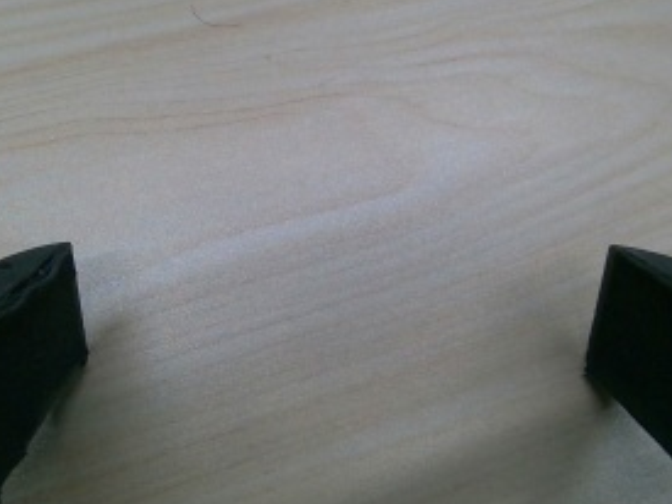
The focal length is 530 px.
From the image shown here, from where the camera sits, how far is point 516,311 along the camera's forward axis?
4.14 inches

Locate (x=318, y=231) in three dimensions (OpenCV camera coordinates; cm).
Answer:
(-0.4, -0.4, 10.9)

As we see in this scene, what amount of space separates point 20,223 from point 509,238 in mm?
101

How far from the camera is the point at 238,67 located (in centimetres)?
12.6

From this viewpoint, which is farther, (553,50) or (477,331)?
(553,50)

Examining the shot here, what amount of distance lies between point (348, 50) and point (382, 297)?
6.5 cm

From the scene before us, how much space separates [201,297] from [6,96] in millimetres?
70

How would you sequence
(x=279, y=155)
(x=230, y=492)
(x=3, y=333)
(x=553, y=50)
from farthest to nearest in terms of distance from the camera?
(x=553, y=50), (x=279, y=155), (x=230, y=492), (x=3, y=333)

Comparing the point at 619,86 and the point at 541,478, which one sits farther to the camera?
the point at 619,86

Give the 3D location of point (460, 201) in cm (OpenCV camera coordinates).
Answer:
(2.6, -1.1, 11.5)

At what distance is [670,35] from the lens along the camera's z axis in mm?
142

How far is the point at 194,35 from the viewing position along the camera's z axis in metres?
0.130

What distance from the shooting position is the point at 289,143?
11.8 cm

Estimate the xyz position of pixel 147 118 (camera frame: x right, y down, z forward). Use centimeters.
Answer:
(-4.3, -3.1, 11.8)

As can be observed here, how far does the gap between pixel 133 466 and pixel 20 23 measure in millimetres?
113

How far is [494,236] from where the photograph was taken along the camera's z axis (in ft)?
0.367

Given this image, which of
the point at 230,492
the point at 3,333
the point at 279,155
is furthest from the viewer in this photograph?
the point at 279,155

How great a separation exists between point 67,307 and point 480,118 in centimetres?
9.6

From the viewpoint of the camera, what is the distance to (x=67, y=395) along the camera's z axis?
0.091 m

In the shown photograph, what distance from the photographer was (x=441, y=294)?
10.5 centimetres

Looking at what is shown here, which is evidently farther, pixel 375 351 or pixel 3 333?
pixel 375 351

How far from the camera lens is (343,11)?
137mm

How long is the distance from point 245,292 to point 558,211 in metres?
0.068
